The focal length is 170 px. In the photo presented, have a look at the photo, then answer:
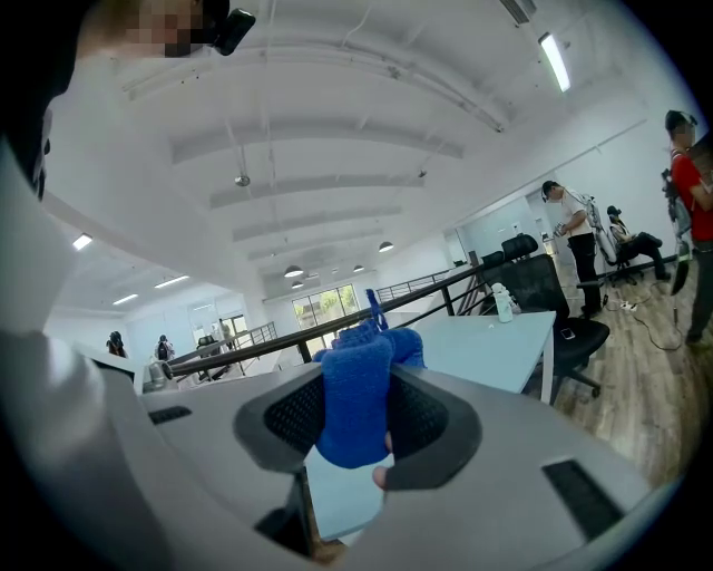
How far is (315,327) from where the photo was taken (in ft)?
3.62

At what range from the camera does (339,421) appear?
9.0cm

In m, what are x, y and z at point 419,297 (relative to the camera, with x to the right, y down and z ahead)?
(0.567, 0.095, 1.397)

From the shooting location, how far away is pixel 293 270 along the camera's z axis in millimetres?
4264

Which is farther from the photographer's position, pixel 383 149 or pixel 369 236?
pixel 369 236

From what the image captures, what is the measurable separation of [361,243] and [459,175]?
13.661ft

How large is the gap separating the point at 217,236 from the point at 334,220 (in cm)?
313.3

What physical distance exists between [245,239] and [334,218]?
8.459 ft

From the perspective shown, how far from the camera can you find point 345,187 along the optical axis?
3561mm

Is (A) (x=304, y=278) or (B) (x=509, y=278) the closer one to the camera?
(B) (x=509, y=278)

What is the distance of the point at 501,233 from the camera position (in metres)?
3.90

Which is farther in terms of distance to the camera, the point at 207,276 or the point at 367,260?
the point at 367,260

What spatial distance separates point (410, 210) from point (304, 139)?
3888 mm

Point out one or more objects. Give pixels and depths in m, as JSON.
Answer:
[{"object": "cloth", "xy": [357, 407], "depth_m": 0.090}]

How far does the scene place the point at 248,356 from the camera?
0.95 meters

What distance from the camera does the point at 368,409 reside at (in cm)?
9.0

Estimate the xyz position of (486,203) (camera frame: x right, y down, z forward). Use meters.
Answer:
(2.964, -1.846, 2.981)

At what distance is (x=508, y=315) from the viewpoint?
2.296 feet
